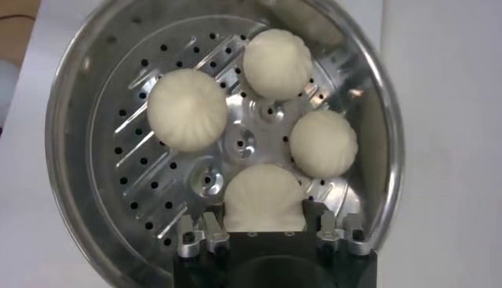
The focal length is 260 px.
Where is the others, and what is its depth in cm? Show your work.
Location: (187, 109)
Edge pixels: (157, 81), (216, 139)
Apparent span = sqrt((216 - 157)**2 + (139 - 81)**2) = 83 px
Physical span ~ 7.1 cm
Depth = focal length * physical span / apparent span = 260 * 7.1 / 83 = 22.2 cm
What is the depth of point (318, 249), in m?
0.15
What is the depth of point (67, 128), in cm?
17.2
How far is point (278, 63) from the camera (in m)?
0.24
